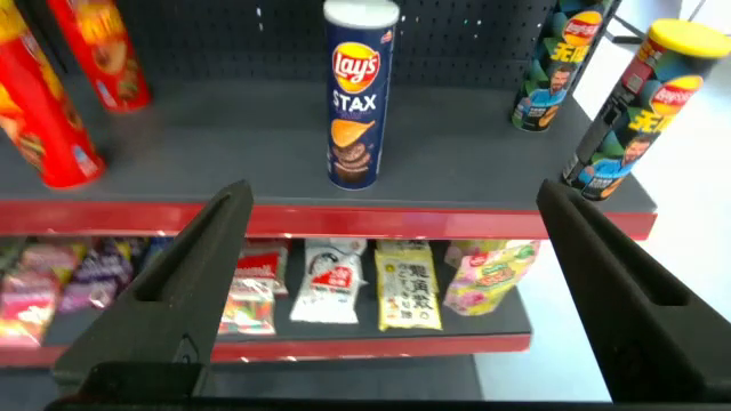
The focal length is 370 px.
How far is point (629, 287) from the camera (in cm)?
8.0
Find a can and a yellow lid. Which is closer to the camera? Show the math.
Can: at (359, 21), depth ≈ 30.9 cm
Yellow lid: at (691, 39), depth ≈ 35.2 cm
Depths: 30.9 < 35.2
Closer to the camera: can
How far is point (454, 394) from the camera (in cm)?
110.3
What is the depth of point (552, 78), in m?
0.53
